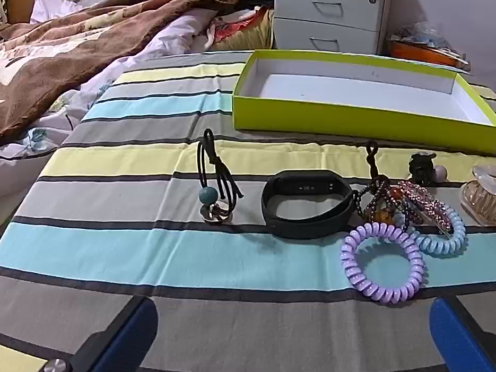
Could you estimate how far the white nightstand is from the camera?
Roughly 99.5 centimetres.
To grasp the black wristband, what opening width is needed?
Roughly 6.5 centimetres.
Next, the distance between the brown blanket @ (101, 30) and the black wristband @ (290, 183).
Roughly 112.3 centimetres.
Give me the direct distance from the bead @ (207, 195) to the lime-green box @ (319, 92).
Roughly 21.2 centimetres.
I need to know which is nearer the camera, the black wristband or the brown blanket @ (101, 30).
The black wristband.
